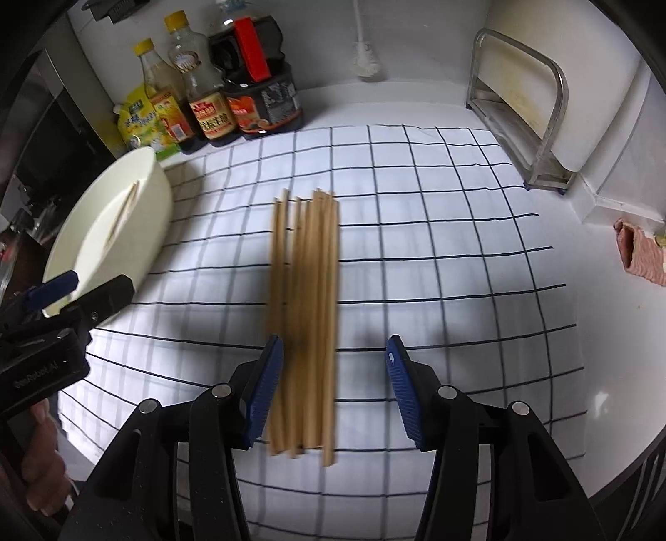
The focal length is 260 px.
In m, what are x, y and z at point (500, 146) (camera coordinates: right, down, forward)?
(0.214, -0.177, 0.242)

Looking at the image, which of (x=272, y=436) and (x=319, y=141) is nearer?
(x=272, y=436)

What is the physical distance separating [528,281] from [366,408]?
0.577 feet

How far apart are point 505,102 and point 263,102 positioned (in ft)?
1.34

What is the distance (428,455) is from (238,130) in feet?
1.57

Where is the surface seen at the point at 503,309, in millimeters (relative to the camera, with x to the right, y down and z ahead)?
(141, 21, 180)

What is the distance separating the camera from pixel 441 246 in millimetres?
215

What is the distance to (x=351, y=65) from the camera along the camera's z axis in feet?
0.95

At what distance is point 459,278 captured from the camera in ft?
0.66

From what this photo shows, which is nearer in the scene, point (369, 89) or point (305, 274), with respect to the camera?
point (305, 274)

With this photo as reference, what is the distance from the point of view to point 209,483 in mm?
40

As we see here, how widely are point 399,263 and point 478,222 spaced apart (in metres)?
0.09

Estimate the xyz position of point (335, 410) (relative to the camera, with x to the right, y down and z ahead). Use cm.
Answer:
(0.1, 9.3, 17.2)

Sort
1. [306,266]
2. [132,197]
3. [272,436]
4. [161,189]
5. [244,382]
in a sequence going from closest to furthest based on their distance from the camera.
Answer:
[244,382]
[272,436]
[306,266]
[161,189]
[132,197]

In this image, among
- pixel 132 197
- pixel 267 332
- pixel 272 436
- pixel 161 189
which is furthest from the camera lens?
pixel 132 197

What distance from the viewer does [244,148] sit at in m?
0.30

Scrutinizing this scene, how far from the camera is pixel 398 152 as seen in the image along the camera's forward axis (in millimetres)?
264

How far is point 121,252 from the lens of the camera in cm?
19.5

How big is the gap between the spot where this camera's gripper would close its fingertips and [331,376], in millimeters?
62

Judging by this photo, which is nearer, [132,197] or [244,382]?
[244,382]

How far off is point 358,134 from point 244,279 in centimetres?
21.8

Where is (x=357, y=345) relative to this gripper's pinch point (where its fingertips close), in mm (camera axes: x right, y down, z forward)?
(17, 11, 63)

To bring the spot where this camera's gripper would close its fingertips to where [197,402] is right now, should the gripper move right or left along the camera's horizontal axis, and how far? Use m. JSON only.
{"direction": "left", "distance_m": 0.045}

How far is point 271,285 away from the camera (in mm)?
223

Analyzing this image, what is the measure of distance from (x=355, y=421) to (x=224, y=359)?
0.392 ft

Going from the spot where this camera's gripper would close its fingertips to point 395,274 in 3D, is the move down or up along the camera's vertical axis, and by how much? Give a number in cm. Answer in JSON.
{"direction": "up", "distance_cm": 4.5}

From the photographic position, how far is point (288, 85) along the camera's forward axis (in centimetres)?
26.8
